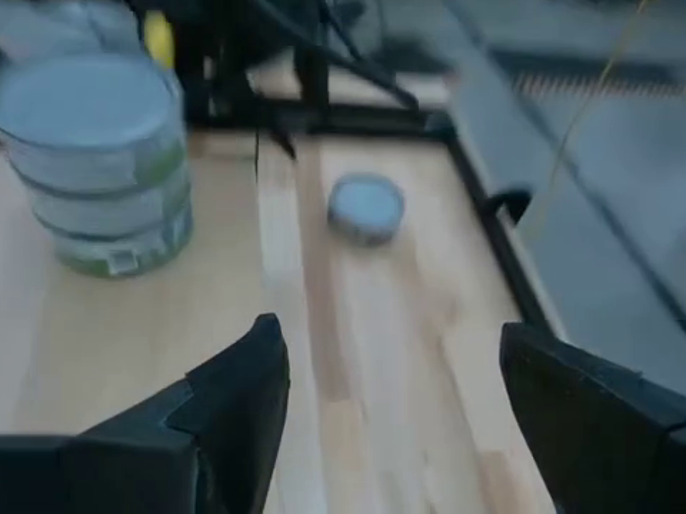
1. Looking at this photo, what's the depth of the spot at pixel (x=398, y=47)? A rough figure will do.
287cm.
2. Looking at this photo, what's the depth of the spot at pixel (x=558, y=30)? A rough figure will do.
352cm.
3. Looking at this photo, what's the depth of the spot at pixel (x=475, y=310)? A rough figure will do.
49cm.
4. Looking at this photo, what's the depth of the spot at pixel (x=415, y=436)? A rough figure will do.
39cm.
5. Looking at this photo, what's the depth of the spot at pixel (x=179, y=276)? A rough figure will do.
28cm.
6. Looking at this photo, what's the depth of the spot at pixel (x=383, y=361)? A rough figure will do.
43cm.
